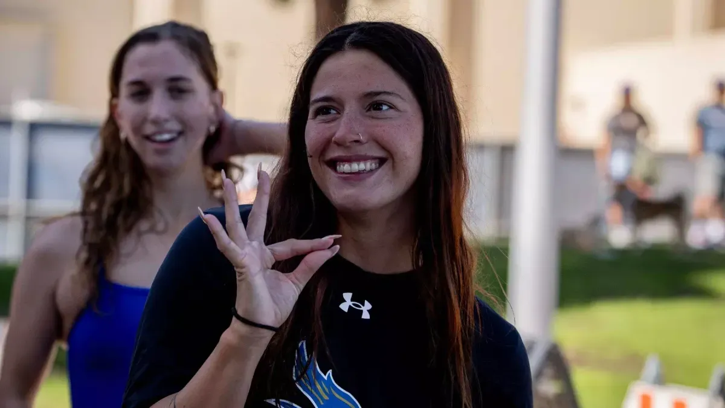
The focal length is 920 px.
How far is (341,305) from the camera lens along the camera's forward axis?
5.87 ft

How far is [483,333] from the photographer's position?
1920 mm

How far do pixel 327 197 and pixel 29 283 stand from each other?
1.02 metres

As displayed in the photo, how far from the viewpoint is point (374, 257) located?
190cm

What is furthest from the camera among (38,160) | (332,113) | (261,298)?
(38,160)

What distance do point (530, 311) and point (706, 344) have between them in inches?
113

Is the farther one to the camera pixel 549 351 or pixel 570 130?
pixel 570 130

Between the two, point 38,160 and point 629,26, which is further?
point 629,26

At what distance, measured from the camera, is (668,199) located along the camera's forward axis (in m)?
12.9

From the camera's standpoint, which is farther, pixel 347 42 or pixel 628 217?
pixel 628 217

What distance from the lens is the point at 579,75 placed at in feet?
78.7

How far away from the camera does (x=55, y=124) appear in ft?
32.1

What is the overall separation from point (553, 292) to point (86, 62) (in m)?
14.9

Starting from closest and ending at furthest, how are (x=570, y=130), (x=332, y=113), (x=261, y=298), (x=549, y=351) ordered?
(x=261, y=298), (x=332, y=113), (x=549, y=351), (x=570, y=130)

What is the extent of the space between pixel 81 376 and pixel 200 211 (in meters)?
0.98

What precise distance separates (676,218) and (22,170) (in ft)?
28.1

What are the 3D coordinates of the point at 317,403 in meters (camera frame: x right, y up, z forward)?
(-0.08, -0.37, 1.69)

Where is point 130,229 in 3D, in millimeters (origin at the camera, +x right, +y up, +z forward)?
(-636, -69, 2521)

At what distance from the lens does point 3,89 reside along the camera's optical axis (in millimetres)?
18375

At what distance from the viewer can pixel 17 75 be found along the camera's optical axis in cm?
1845

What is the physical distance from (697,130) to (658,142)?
9.73 m

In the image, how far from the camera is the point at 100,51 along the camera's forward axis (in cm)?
1867

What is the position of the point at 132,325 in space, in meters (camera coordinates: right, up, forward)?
(-0.58, -0.30, 2.30)
